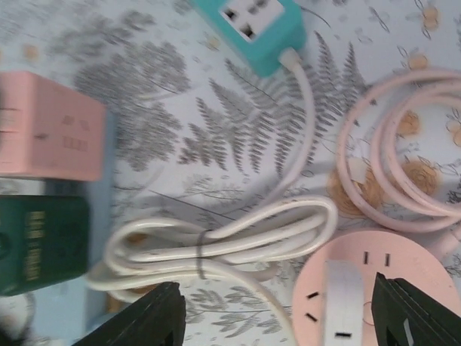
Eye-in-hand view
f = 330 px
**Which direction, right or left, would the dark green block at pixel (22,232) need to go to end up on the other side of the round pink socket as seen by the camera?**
right

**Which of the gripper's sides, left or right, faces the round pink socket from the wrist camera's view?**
right

